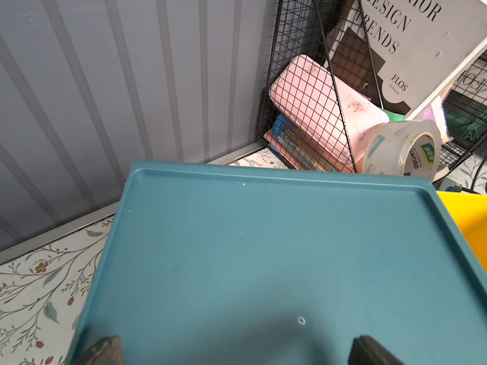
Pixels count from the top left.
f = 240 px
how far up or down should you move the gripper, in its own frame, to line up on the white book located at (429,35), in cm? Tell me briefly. Shift 13.3 centimeters up.
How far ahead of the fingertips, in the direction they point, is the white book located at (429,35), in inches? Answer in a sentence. Ignoring sideways offset, the white book located at (429,35) is ahead of the fingertips along the gripper's pointing direction by 11.3 inches.
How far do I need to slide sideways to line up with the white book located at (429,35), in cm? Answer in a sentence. The side-to-side move that centers the gripper on the white book located at (429,35) is 23.7 centimeters right.
